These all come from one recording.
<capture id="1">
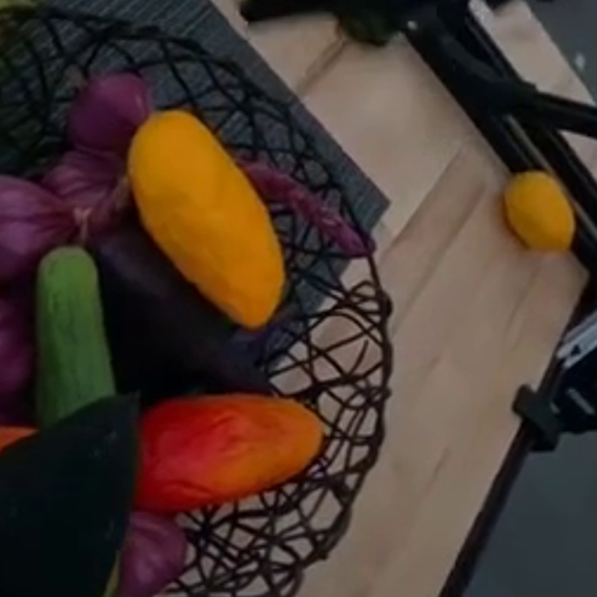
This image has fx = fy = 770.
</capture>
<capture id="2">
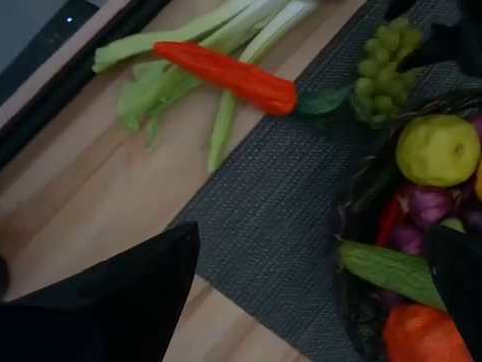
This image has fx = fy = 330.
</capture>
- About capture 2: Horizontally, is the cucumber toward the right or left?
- Right
